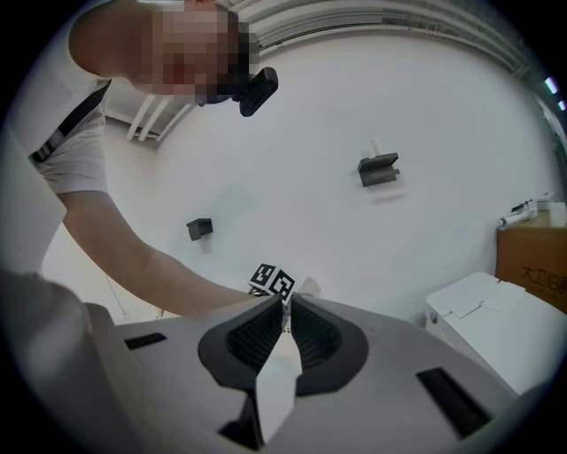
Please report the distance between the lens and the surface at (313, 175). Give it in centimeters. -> ~67 cm.
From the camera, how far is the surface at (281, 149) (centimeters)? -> ~74 cm.
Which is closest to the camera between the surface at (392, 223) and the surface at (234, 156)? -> The surface at (392, 223).
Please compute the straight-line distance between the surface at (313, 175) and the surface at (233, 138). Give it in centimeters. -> ~70 cm.
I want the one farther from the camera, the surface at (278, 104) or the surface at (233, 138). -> The surface at (233, 138).
